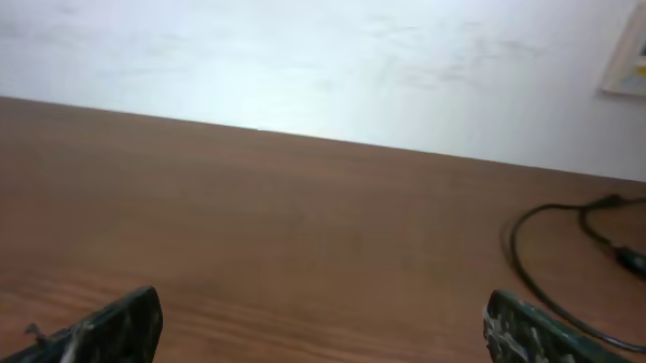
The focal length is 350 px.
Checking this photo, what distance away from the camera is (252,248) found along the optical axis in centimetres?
36.3

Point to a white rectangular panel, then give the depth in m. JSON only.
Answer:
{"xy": [642, 53], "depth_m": 0.486}

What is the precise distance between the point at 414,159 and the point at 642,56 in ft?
1.11

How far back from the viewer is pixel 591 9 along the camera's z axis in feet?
1.57

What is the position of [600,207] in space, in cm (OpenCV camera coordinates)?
(39.7, 3.7, 49.5)

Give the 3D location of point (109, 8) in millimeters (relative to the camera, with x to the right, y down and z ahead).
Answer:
(-352, -287, 576)

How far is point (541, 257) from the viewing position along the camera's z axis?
38.7 centimetres

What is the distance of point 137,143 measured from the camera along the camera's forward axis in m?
0.55

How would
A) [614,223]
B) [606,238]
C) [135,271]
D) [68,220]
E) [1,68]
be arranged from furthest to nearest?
1. [1,68]
2. [614,223]
3. [606,238]
4. [68,220]
5. [135,271]

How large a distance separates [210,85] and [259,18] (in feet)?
0.48

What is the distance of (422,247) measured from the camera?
0.39 meters

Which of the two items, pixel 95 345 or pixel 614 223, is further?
pixel 614 223

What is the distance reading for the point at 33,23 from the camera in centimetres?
60.7

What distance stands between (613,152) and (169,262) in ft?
2.21

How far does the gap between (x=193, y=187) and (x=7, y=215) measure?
192mm

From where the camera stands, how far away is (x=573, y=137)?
56.3 cm

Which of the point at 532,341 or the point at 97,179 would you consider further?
the point at 97,179

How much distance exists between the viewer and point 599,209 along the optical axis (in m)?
0.49
